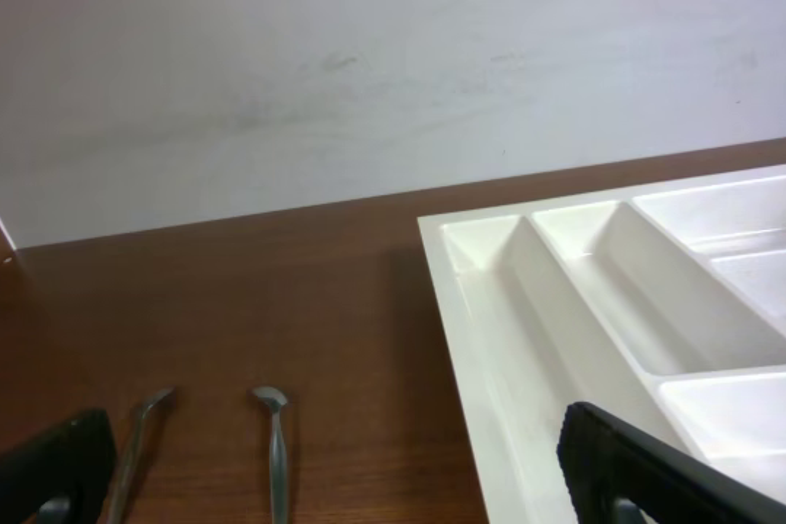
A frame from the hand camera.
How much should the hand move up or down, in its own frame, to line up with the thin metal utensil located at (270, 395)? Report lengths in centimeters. 15.8 centimeters down.
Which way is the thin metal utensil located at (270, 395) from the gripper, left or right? Left.
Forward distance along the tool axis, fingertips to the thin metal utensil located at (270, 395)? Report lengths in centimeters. Roughly 18.8 centimeters.
